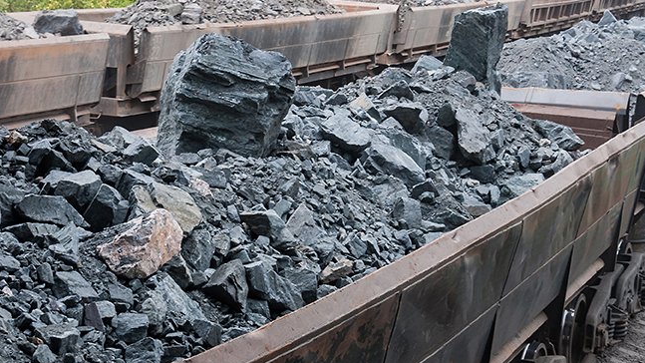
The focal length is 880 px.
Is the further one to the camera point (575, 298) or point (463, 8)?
point (463, 8)

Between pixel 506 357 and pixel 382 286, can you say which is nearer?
pixel 382 286

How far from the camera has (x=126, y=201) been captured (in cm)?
342

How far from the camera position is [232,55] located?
4625mm

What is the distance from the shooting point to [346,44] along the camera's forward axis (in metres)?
14.0

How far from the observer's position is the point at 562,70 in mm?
9794

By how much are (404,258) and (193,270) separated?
0.79m

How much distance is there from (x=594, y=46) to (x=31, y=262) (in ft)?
30.1

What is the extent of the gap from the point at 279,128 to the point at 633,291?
3872mm

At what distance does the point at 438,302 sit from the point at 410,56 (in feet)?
44.5

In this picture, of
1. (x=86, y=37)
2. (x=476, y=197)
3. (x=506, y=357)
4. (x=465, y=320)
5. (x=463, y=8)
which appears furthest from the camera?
(x=463, y=8)

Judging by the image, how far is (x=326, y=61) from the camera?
44.3 feet

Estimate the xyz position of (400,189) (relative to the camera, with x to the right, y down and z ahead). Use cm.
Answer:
(42, 4, 473)

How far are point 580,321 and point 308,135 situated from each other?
2.52m

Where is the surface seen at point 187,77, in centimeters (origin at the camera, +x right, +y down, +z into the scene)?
(-70, -54, 455)

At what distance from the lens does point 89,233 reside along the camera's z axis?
3234mm

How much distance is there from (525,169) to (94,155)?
125 inches

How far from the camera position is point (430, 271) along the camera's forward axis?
3.09 m

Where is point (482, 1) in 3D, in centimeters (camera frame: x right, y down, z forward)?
(371, -418, 2031)

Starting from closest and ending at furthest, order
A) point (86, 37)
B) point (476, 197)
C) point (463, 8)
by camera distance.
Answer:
point (476, 197) < point (86, 37) < point (463, 8)

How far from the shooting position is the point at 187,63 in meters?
4.62

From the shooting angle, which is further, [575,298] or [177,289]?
[575,298]

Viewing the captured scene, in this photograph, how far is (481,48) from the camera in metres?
7.23
